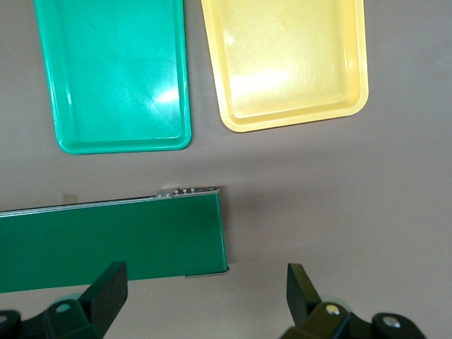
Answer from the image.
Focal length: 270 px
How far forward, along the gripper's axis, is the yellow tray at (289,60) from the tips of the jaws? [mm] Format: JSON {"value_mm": 360}
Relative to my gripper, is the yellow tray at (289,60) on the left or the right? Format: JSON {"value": "right"}
